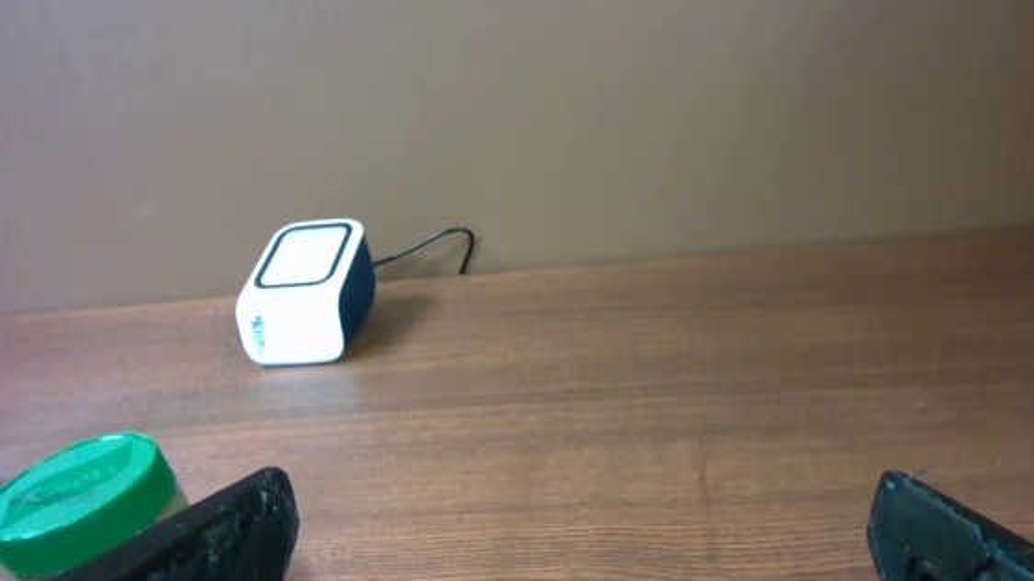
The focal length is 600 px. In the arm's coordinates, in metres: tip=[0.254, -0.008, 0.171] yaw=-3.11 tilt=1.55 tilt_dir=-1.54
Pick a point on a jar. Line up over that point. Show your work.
Jar: at (96, 493)
Spot straight below the gripper: below the picture
Error right in the picture ≈ -0.220 m
Error up in the picture ≈ 0.117 m
Picture right, in the arm's axes = (cos(yaw), sin(yaw)) = (cos(-3.11), sin(-3.11)) = (-1.000, -0.032)
Picture up, in the arm's axes = (-sin(yaw), cos(yaw)) = (0.032, -1.000)
Move = error right × picture right + error up × picture up = -0.220 × (-1.000, -0.032) + 0.117 × (0.032, -1.000) = (0.224, -0.110) m
Target = tip + move = (0.254, -0.008) + (0.224, -0.110) = (0.478, -0.118) m
Length of the move = √(0.224² + (-0.110)²) = 0.250 m
Lined up to begin with (within 0.02 m)? 0.250 ≥ 0.02, so no
